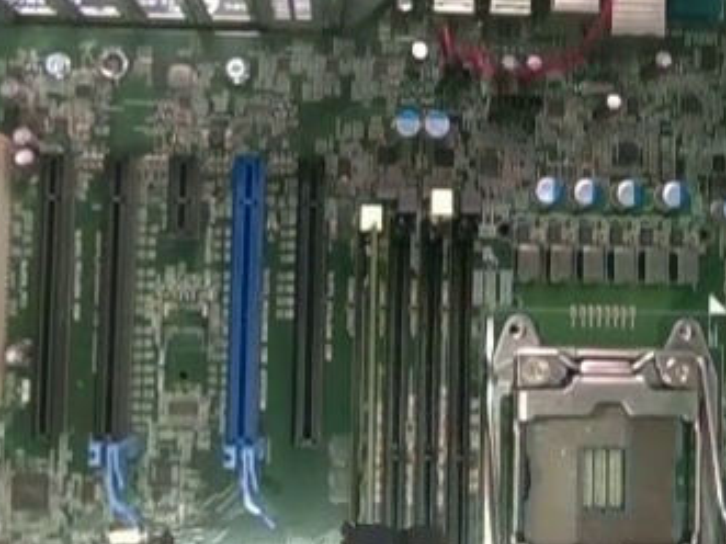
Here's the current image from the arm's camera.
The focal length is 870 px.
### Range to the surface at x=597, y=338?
roughly 28.6 centimetres

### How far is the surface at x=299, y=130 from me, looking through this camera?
roughly 28.3 centimetres

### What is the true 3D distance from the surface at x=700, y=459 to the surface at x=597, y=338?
roughly 5.1 centimetres

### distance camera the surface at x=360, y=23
roughly 28.4 centimetres

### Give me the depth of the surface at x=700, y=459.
roughly 28.4 centimetres

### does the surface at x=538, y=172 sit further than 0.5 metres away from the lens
no

